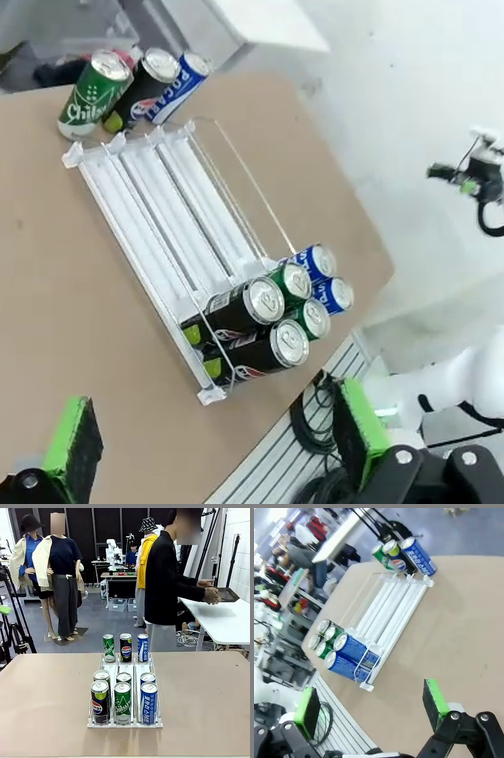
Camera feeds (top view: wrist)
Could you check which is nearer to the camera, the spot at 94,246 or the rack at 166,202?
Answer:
the spot at 94,246
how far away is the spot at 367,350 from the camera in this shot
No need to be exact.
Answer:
~112cm
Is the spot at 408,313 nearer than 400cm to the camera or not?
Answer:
yes
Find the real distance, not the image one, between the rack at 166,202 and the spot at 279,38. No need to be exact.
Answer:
~81cm
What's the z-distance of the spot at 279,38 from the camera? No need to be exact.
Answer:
~119cm
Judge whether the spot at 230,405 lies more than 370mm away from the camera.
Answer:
yes
